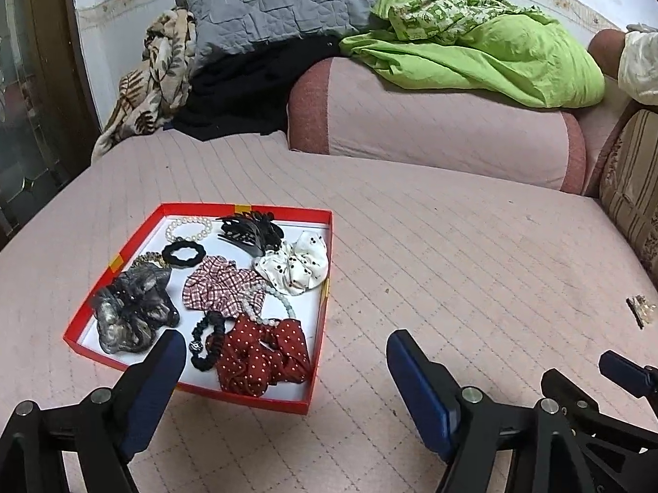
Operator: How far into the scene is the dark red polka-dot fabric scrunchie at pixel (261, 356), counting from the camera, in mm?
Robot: 228 millimeters
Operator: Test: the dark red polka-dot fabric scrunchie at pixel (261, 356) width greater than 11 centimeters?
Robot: No
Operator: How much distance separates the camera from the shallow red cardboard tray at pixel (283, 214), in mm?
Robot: 418 millimeters
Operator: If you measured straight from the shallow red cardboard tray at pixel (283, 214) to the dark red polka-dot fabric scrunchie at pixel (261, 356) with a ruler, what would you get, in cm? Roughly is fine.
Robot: 23 centimeters
